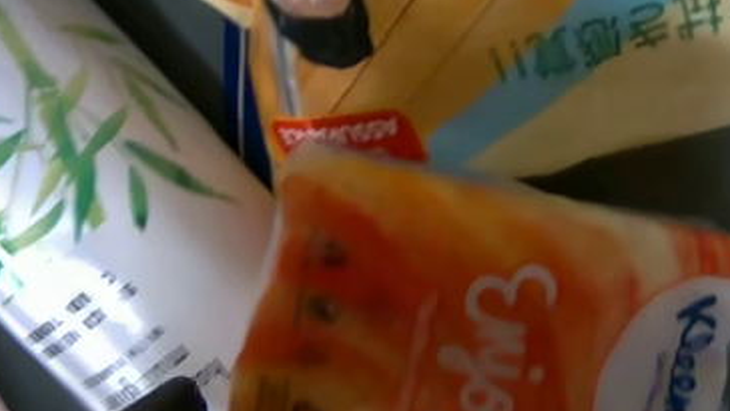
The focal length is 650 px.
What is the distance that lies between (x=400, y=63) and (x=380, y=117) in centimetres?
1.1

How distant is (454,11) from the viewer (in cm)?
8.7

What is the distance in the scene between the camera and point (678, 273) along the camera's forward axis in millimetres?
89

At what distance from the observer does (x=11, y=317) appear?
4.77 inches

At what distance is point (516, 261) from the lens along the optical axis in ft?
0.29

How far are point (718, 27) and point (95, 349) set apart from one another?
0.11 meters

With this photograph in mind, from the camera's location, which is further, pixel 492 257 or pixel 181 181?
pixel 181 181

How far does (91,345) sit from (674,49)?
106 mm

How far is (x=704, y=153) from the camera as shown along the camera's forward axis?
0.357 feet

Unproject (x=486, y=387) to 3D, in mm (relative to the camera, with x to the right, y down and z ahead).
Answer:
(17, 26, 92)

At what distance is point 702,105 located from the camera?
0.304 ft

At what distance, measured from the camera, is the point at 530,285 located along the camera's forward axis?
0.290ft

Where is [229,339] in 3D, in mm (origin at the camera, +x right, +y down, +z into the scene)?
(-23, 23, 119)

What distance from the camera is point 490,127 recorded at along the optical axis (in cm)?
10.0

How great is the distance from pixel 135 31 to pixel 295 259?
7.4cm

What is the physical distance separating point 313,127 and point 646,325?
62 millimetres

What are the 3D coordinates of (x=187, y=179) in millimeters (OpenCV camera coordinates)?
(-30, -5, 118)

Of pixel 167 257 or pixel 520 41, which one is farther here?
pixel 167 257

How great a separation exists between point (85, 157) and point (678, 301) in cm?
9.6

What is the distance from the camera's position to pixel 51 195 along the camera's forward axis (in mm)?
112
